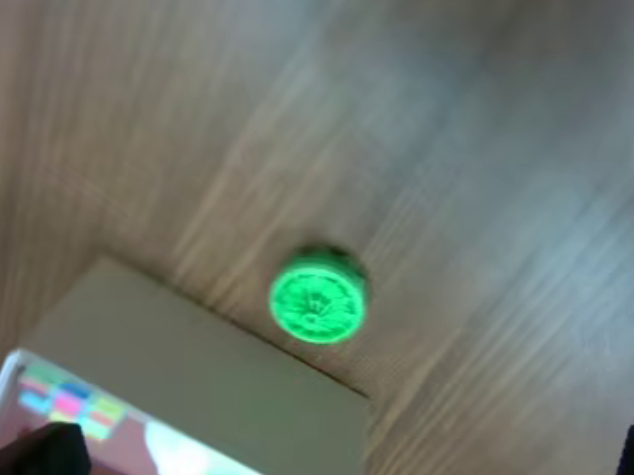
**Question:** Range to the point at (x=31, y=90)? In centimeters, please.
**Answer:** ~29.9 centimeters

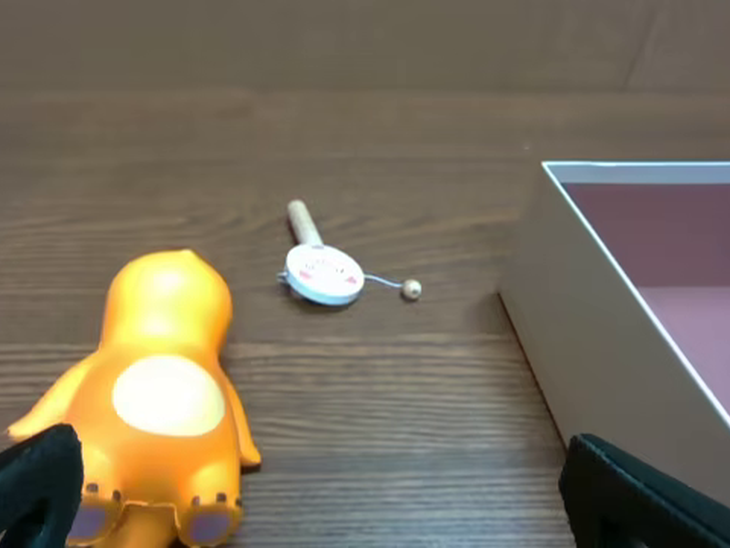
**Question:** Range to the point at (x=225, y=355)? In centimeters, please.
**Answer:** ~26.7 centimeters

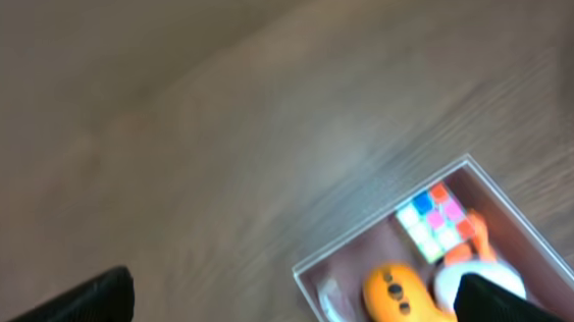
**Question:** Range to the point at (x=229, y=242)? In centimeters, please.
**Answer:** ~41.4 centimeters

